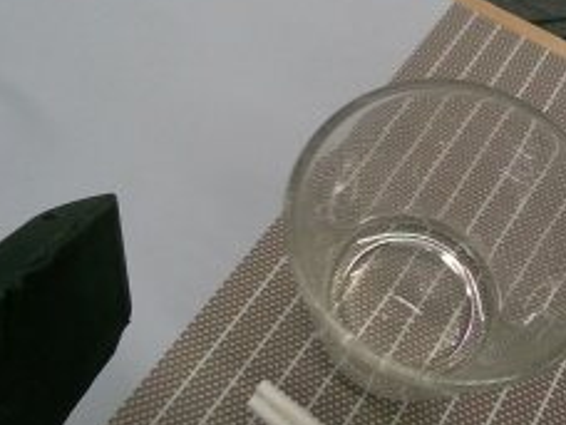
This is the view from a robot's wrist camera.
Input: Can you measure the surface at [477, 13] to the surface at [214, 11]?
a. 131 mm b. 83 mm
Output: a
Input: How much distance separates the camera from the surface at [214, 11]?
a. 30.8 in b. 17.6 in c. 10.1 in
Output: c
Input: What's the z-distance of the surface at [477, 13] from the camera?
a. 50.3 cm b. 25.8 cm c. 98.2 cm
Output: b
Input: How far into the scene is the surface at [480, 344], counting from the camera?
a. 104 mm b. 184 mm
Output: b
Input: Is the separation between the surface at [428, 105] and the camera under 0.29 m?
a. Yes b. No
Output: a
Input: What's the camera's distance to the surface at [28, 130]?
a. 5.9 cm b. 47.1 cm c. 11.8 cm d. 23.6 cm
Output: d
